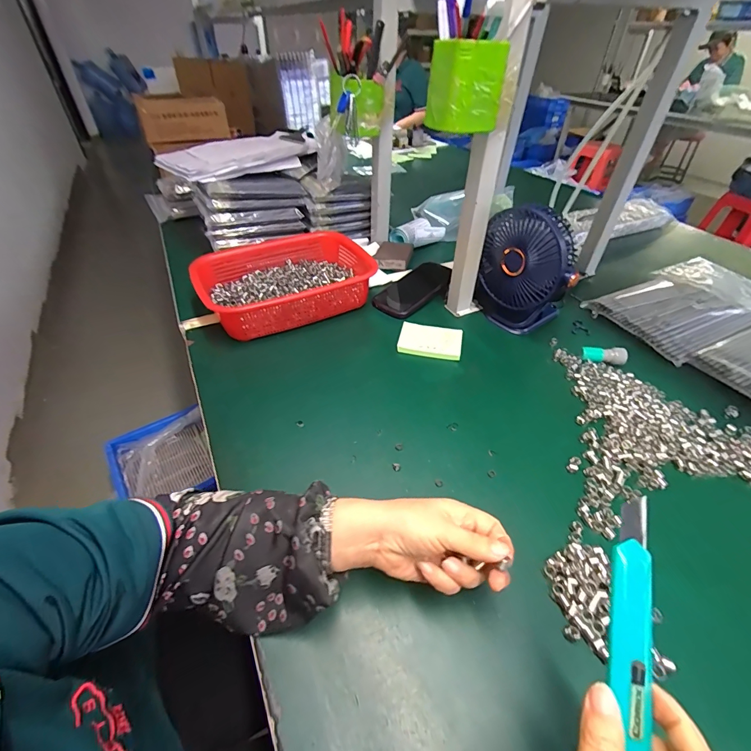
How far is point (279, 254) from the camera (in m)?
0.616
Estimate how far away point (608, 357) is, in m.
0.547
